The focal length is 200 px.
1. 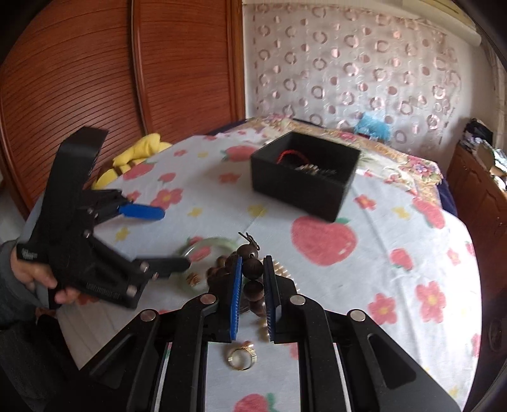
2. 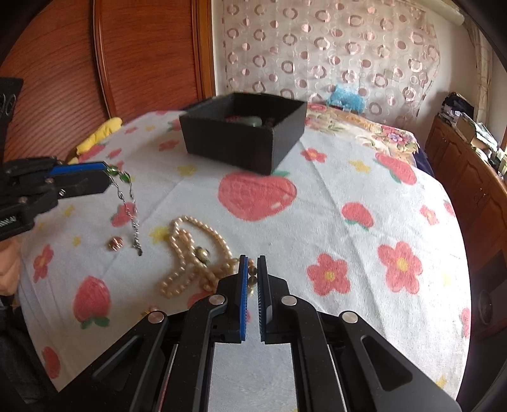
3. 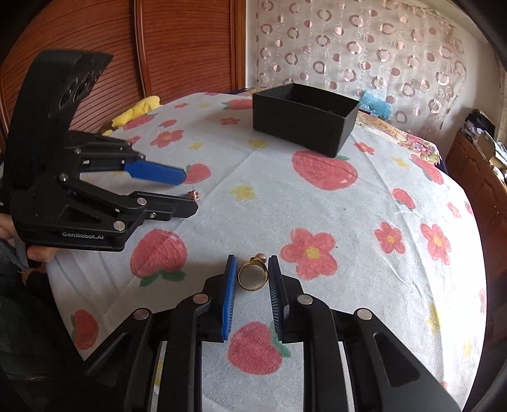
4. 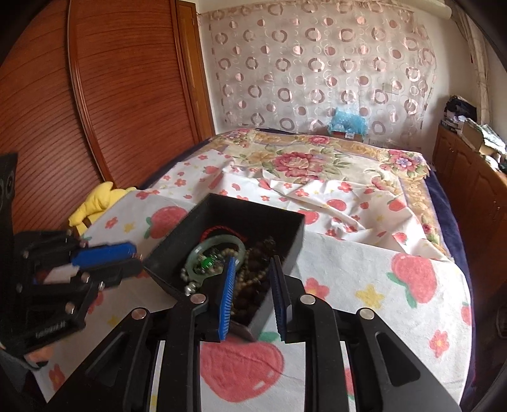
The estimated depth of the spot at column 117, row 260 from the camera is 4.5 inches.
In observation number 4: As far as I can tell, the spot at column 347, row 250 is 8.6 inches from the camera.
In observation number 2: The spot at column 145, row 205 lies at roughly 7.3 inches from the camera.
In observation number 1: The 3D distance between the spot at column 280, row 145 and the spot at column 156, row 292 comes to 10.7 inches.
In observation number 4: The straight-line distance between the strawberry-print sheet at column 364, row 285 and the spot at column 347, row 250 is 2.0 inches.
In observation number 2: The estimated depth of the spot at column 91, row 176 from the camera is 3.9 inches.
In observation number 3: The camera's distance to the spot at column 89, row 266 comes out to 4.9 inches.
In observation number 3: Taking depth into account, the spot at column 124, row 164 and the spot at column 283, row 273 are 6.2 inches apart.
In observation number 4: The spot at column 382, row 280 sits 7.0 inches from the camera.
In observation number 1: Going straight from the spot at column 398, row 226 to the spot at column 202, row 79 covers 46.9 inches.
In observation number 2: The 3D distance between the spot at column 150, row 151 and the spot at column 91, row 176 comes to 7.4 inches.
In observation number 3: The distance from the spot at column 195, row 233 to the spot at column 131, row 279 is 2.6 inches.
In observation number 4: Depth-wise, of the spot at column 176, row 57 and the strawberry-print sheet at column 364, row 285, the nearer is the strawberry-print sheet at column 364, row 285.
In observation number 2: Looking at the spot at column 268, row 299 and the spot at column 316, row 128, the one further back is the spot at column 316, row 128.
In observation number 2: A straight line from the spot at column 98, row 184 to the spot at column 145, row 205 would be 3.1 inches long.
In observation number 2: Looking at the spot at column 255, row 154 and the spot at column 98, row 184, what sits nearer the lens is the spot at column 98, row 184.
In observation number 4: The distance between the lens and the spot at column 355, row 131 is 58.6 inches.
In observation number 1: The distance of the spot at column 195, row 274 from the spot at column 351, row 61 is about 83.0 inches.
